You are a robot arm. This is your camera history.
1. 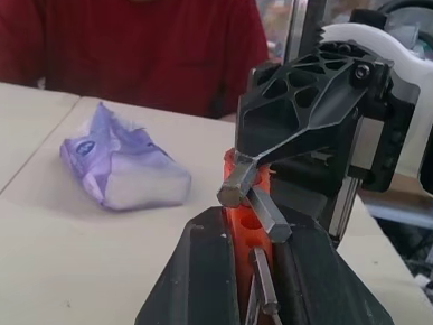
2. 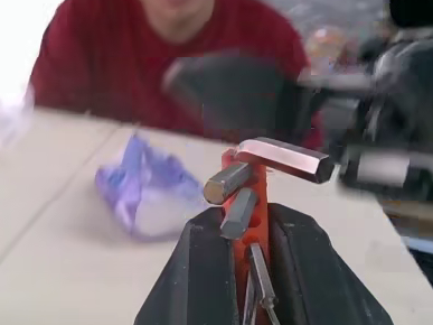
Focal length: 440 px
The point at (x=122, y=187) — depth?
40.7 cm
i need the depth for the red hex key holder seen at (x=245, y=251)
8.0 cm
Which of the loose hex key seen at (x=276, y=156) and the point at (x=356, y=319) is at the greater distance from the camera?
the loose hex key seen at (x=276, y=156)
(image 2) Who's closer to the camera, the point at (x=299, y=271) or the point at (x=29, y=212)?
the point at (x=299, y=271)
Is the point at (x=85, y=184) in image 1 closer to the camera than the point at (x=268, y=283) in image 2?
no
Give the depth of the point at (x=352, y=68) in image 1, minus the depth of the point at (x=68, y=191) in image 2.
-31.7 cm
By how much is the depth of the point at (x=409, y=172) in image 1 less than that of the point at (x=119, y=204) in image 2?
23.1 cm
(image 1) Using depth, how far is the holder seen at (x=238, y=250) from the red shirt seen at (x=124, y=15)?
78.5 cm
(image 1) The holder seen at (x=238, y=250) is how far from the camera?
7.8 cm
